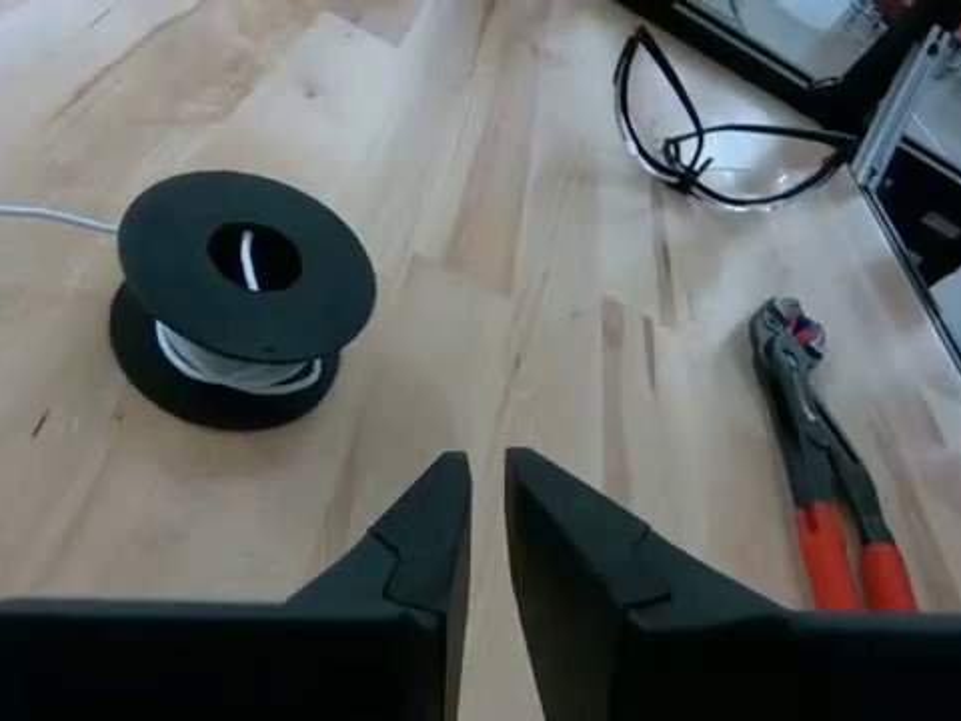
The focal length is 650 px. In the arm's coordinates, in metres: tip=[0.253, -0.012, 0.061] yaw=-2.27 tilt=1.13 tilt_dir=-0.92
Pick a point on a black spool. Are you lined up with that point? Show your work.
Black spool: pixel (245, 301)
Where the gripper would land if it went straight down: (346, 619)
Offset right in the picture: about -0.043 m
Offset up in the picture: about 0.057 m
Picture right, in the arm's axes = (cos(yaw), sin(yaw)) = (cos(-2.27), sin(-2.27)) = (-0.644, -0.765)
Picture up, in the arm's axes = (-sin(yaw), cos(yaw)) = (0.765, -0.644)
Move = offset right * picture right + offset up * picture up = -0.043 * (-0.644, -0.765) + 0.057 * (0.765, -0.644) = (0.071, -0.004) m
Target = tip + move = (0.253, -0.012) + (0.071, -0.004) = (0.324, -0.016) m
Length of the move = sqrt(0.071^2 + (-0.004)^2) = 0.071 m
Lined up (within 0.02 m)? 0.071 >= 0.02, so no
